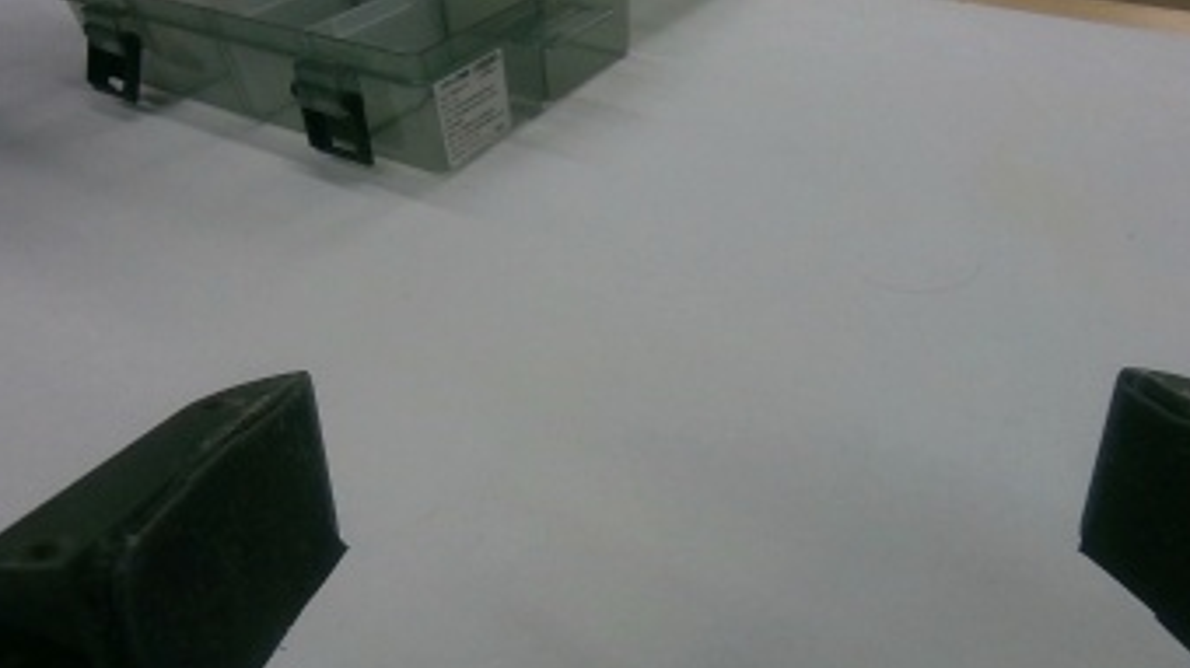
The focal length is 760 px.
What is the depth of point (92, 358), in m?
0.203
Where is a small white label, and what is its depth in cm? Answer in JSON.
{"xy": [470, 92], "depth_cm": 25.5}
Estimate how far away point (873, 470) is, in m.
0.172
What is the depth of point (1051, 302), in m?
0.210
